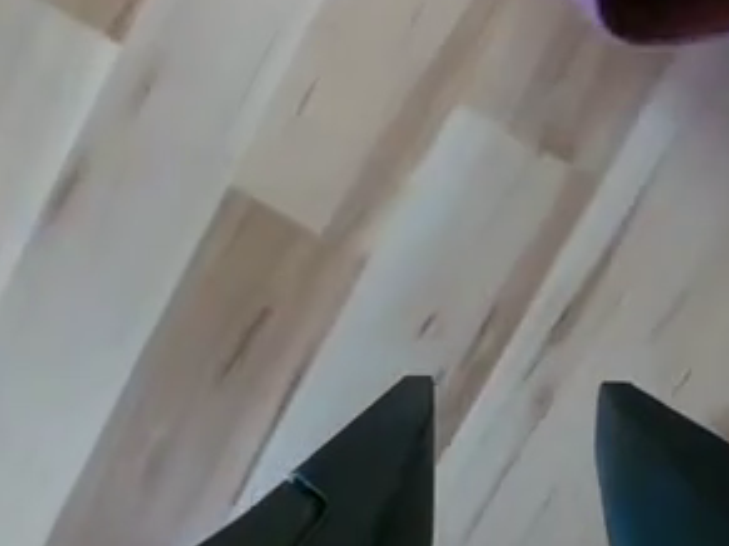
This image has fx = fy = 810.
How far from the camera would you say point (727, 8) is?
The camera is 15.9 cm from point (727, 8).
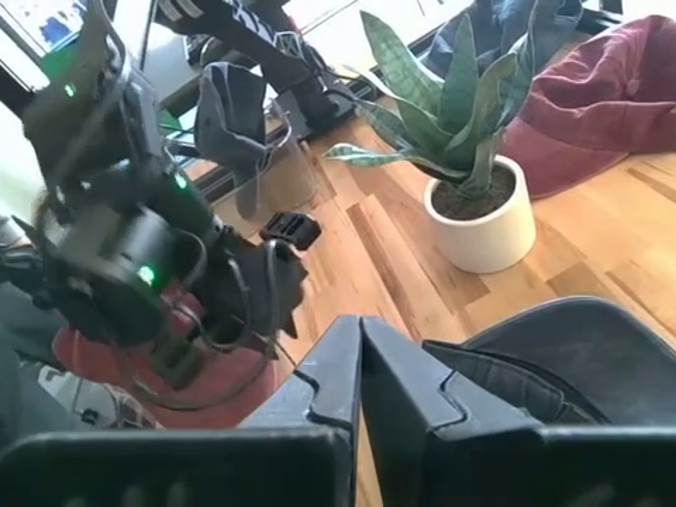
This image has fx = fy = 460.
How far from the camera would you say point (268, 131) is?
The camera is 71.4 cm from point (268, 131).
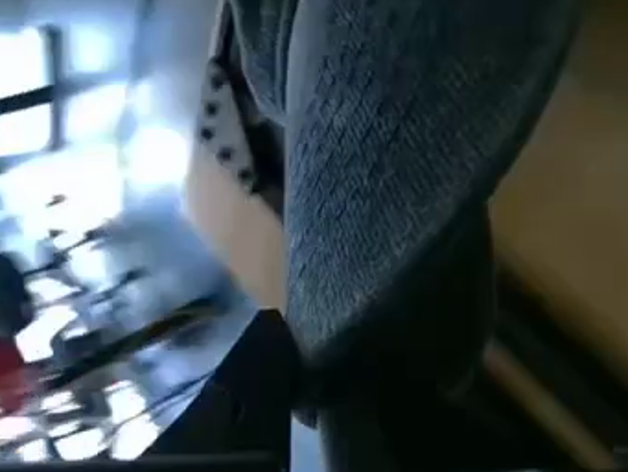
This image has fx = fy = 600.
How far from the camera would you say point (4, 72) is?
The camera is 327.4 cm from point (4, 72).
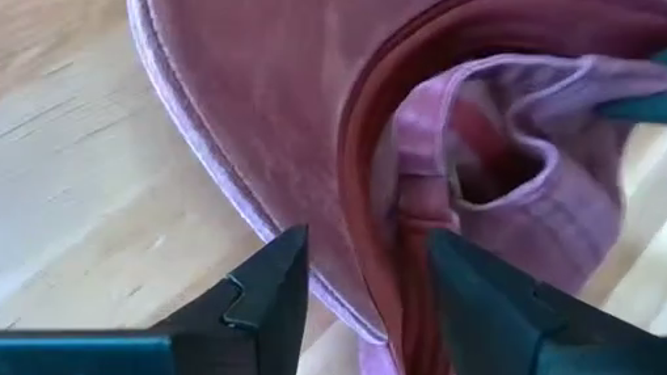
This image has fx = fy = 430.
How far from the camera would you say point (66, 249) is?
The camera is 12.9 cm from point (66, 249).
